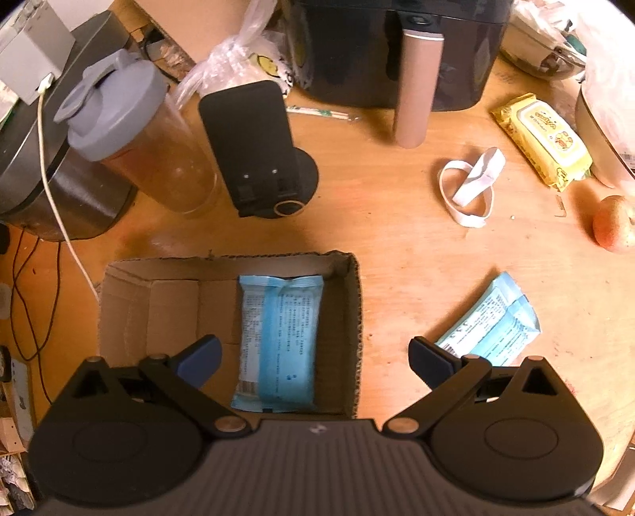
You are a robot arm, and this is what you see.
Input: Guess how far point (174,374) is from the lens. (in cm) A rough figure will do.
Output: 8 cm
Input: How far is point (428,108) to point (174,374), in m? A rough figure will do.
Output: 0.26 m
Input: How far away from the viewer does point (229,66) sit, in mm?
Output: 242 mm
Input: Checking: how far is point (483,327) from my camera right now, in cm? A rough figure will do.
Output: 23 cm
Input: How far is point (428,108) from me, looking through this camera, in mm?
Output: 217 mm
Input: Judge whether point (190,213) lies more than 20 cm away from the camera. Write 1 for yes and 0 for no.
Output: 1
